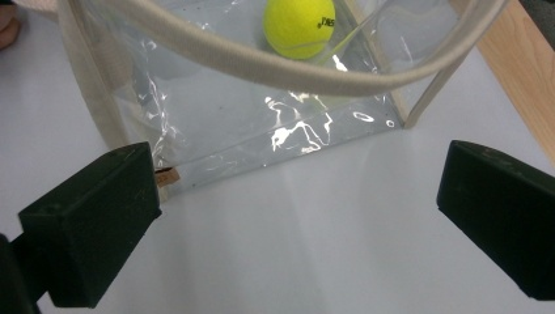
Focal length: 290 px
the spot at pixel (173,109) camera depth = 276 millimeters
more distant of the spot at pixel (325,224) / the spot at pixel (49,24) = the spot at pixel (49,24)
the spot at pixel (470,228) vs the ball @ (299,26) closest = the spot at pixel (470,228)
